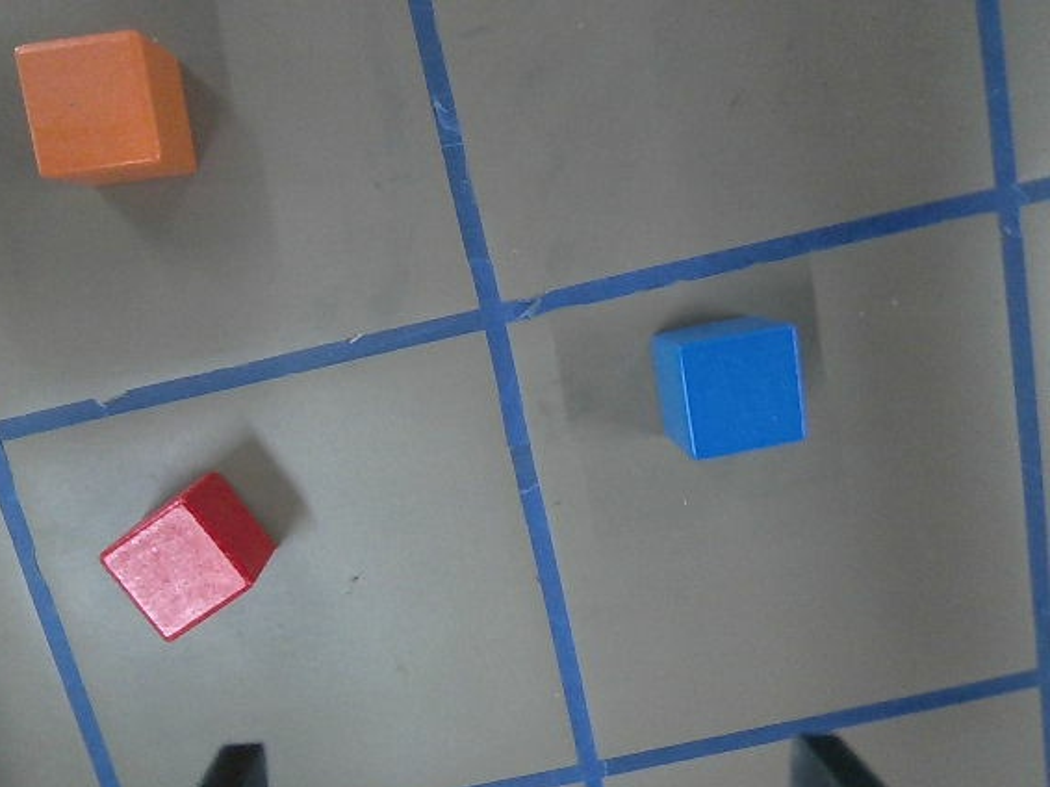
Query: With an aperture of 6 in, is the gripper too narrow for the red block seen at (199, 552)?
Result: no
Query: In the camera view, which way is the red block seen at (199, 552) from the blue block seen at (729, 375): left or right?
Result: left
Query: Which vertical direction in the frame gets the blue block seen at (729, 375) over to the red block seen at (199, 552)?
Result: down
